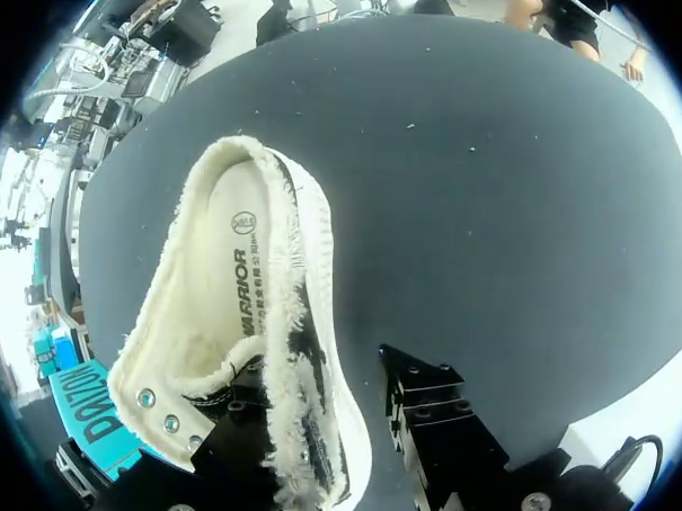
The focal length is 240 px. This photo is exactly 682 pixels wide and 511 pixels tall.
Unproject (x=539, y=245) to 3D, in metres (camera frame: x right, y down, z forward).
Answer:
(0.116, -0.007, 0.104)

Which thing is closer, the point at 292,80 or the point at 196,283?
the point at 196,283

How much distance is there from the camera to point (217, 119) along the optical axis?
0.155m

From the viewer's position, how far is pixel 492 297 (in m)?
0.112

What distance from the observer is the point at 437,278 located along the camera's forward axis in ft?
0.391

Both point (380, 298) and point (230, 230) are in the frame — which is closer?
point (230, 230)

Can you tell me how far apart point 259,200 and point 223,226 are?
24 mm

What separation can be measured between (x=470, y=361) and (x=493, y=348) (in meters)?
0.016

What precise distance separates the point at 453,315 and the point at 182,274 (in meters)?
0.141

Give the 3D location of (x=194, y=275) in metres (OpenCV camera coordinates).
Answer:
(-0.072, 0.009, 0.101)

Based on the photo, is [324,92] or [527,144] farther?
[324,92]

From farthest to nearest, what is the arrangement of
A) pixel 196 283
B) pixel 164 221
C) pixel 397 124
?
pixel 164 221 → pixel 397 124 → pixel 196 283

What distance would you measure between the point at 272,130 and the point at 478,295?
0.165 metres

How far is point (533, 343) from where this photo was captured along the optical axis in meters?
0.103

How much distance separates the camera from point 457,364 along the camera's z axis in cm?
11.6

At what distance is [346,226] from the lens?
0.428ft

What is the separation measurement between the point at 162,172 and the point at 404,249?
22.4 centimetres

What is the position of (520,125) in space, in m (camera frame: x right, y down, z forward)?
(0.114, -0.086, 0.103)

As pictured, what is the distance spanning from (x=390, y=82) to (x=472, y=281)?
0.439ft

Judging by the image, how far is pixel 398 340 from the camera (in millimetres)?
124

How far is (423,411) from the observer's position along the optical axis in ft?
0.212

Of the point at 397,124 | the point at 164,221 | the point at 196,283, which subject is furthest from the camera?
the point at 164,221

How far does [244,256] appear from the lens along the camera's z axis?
0.108 meters
